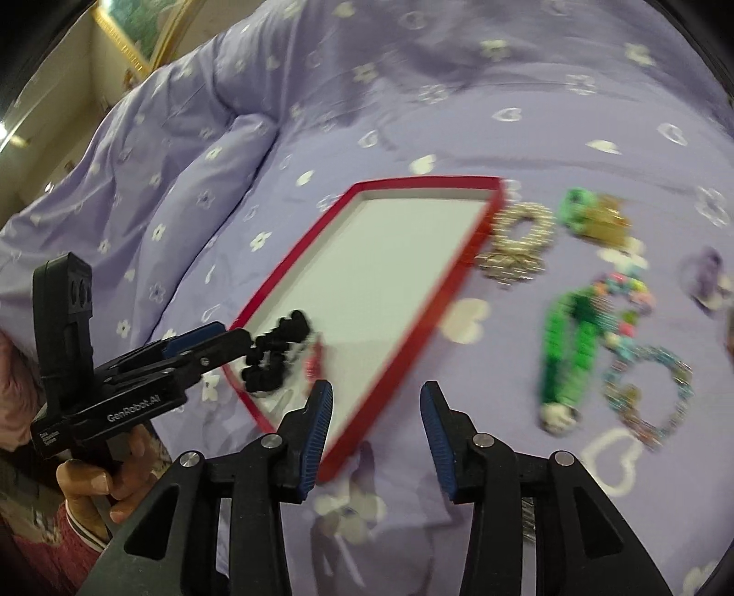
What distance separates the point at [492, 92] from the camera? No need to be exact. 0.30 m
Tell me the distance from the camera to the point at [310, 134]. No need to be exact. 0.53 m
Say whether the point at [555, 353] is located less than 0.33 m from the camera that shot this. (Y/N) Y
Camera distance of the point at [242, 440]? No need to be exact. 0.21 m
